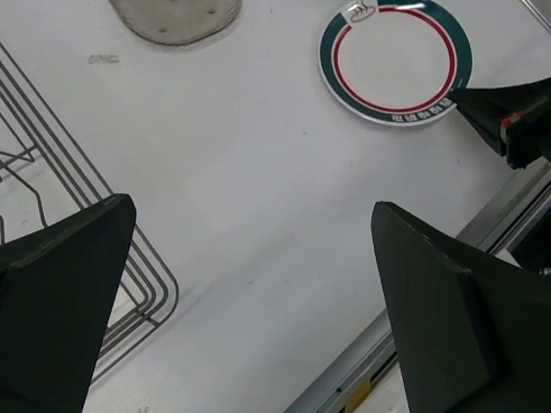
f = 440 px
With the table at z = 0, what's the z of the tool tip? The tips are 29.0 centimeters up.
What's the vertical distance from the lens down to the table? It's 43.4 centimeters up.
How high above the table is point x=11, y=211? Its height is 0.0 centimeters.
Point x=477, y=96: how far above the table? Its height is 6.8 centimeters.
